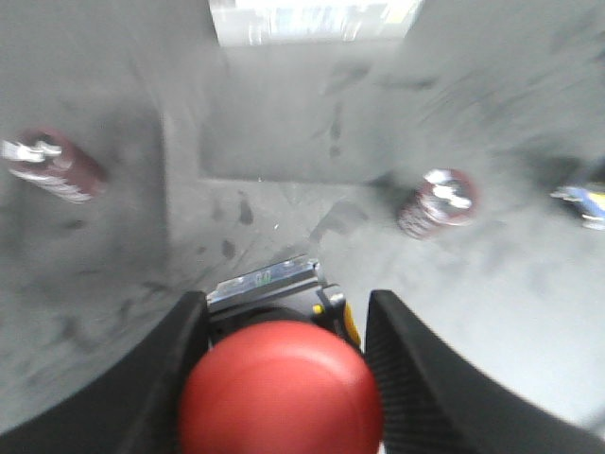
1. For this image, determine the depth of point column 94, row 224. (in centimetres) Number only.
29.1
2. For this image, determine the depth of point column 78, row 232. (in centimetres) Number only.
28.9
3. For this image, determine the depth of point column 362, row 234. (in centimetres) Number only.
28.8
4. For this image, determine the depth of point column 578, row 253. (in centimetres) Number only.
28.4
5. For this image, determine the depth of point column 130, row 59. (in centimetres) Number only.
32.3
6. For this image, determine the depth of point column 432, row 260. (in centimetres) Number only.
28.3
